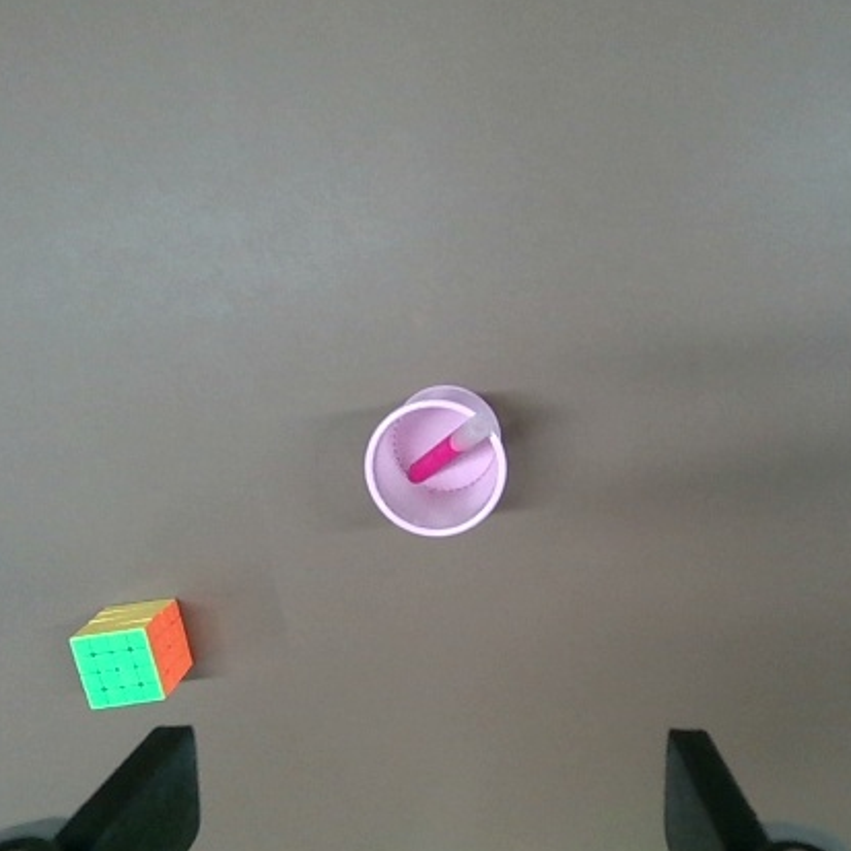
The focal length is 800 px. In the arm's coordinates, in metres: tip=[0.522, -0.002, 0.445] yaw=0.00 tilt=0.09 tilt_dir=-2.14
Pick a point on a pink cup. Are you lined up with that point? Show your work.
Pink cup: at (446, 505)
Going straight down, the gripper lands at: (493, 484)
Error right in the image: about -0.035 m
Error up in the image: about -0.023 m
Image right, in the arm's axes = (cos(yaw), sin(yaw)) = (cos(0.00), sin(0.00)) = (1.000, 0.000)
Image up, in the arm's axes = (-sin(yaw), cos(yaw)) = (0.000, 1.000)
Move = error right * image right + error up * image up = -0.035 * (1.000, 0.000) + (-0.023) * (0.000, 1.000) = (-0.035, -0.023) m
Goal = tip + move = (0.522, -0.002) + (-0.035, -0.023) = (0.487, -0.025) m
Distance to move = sqrt((-0.035)^2 + (-0.023)^2) = 0.042 m
Lined up (within 0.02 m)? 0.042 >= 0.02, so no
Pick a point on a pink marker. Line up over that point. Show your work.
Pink marker: at (479, 427)
Going straight down, the gripper lands at: (493, 484)
Error right in the image: about -0.007 m
Error up in the image: about 0.038 m
Image right, in the arm's axes = (cos(yaw), sin(yaw)) = (cos(0.00), sin(0.00)) = (1.000, 0.000)
Image up, in the arm's axes = (-sin(yaw), cos(yaw)) = (0.000, 1.000)
Move = error right * image right + error up * image up = -0.007 * (1.000, 0.000) + 0.038 * (0.000, 1.000) = (-0.007, 0.038) m
Goal = tip + move = (0.522, -0.002) + (-0.007, 0.038) = (0.515, 0.036) m
Distance to move = sqrt((-0.007)^2 + 0.038^2) = 0.039 m
Lined up before moving (within 0.02 m)? 0.039 >= 0.02, so no
